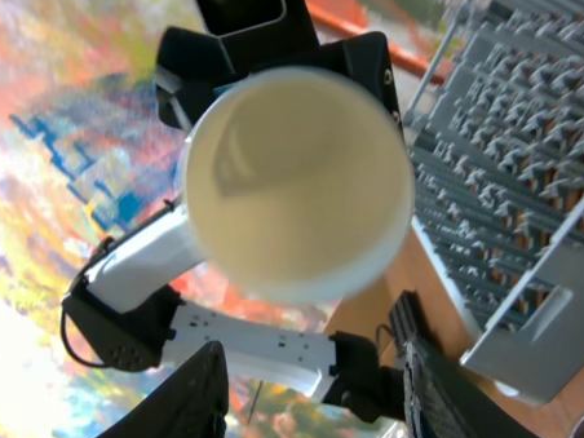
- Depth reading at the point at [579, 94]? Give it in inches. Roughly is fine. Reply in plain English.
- The z-distance from the camera to the point at [579, 94] is 18 in.
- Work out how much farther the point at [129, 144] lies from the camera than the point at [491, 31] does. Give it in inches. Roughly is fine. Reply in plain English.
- Taking the point at [491, 31] as the reference, the point at [129, 144] is farther away by 13 in.
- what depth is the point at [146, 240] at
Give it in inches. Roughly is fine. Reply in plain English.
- In this image, the depth of the point at [146, 240] is roughly 15 in.
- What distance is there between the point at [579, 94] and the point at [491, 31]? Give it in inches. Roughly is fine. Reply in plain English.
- The point at [579, 94] and the point at [491, 31] are 10 in apart.
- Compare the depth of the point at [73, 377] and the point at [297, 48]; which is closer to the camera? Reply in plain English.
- Out of the point at [73, 377] and the point at [297, 48], closest to the camera is the point at [297, 48].
